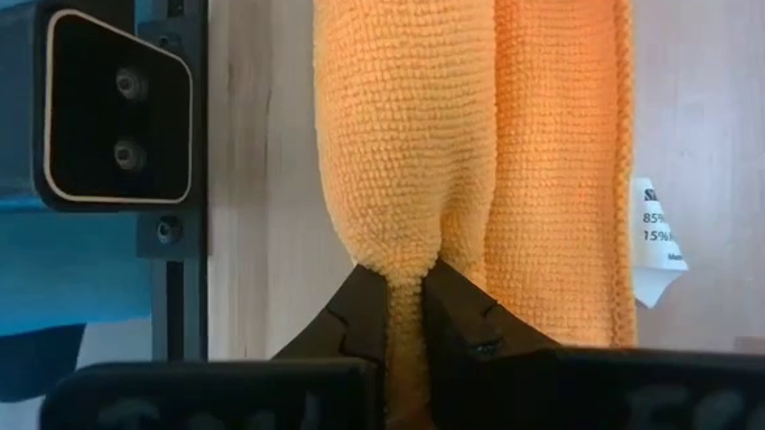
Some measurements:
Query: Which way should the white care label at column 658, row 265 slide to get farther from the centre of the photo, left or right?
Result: right
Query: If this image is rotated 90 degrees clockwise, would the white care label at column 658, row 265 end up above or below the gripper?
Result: below
